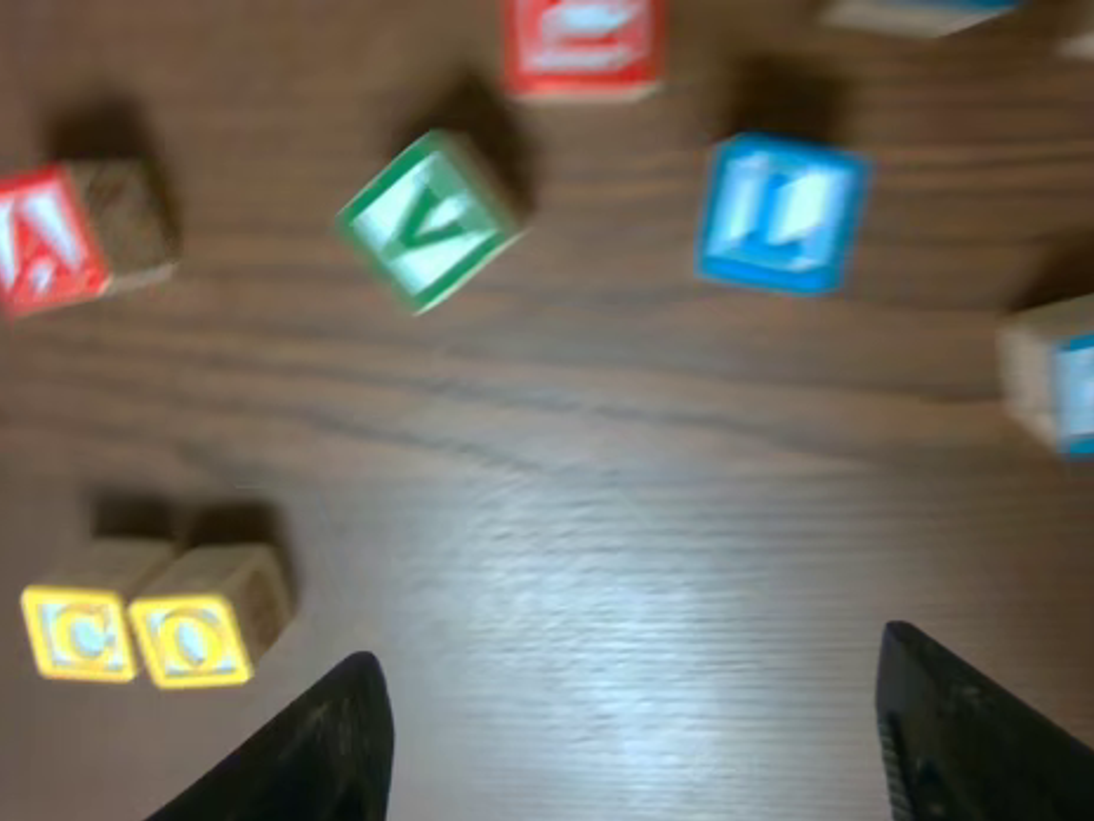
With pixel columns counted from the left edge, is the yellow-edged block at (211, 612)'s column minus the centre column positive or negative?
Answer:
Negative
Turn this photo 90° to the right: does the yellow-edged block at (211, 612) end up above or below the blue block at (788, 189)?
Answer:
Above
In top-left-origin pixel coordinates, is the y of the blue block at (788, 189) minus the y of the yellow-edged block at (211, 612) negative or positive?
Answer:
Negative
